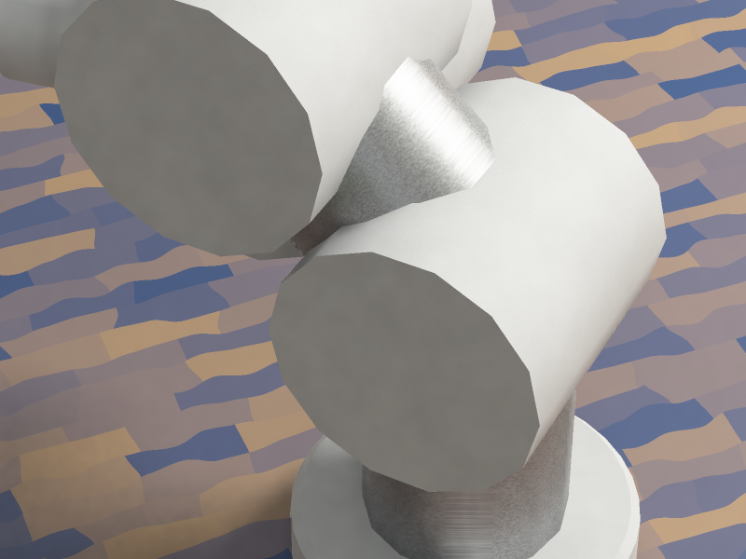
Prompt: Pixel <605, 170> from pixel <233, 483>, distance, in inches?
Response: 9.6 in

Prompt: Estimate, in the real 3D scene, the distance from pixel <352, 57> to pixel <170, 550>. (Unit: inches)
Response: 10.6 in

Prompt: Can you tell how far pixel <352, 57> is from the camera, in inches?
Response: 31.5 in

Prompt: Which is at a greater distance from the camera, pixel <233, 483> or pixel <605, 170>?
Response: Pixel <233, 483>

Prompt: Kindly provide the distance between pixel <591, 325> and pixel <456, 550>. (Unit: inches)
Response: 4.8 in

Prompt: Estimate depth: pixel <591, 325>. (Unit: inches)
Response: 33.1 in

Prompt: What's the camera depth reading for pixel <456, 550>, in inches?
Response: 35.7 in

